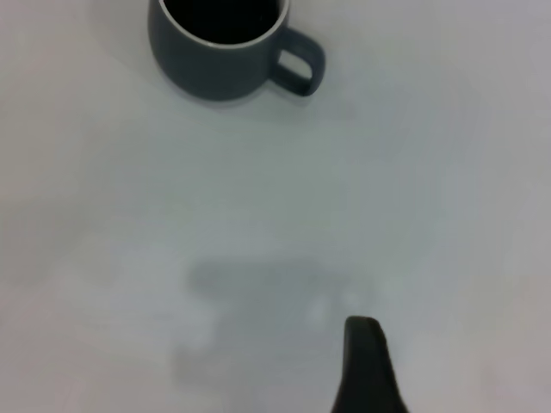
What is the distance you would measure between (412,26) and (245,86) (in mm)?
168

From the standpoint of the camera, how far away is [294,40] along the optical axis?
14.99 inches

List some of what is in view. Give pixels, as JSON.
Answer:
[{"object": "grey cup", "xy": [225, 47]}]

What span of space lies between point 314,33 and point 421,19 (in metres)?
0.10

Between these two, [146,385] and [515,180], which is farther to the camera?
[515,180]

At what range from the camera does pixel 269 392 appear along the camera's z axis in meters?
0.38

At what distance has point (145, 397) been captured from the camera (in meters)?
0.36

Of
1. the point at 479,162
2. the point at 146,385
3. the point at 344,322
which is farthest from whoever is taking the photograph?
the point at 479,162

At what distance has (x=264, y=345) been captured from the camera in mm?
383

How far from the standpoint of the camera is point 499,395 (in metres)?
0.41

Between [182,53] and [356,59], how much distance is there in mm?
157

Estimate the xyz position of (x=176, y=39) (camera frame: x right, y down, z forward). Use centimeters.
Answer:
(-6.3, -11.4, 34.9)

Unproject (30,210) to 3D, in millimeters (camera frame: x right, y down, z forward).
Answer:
(-167, 0, 368)

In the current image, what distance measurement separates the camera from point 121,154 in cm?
38.7

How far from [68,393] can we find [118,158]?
0.17 meters

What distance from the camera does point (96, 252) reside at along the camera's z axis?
37.2cm

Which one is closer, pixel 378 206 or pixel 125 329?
pixel 125 329

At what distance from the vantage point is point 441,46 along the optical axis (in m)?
0.46
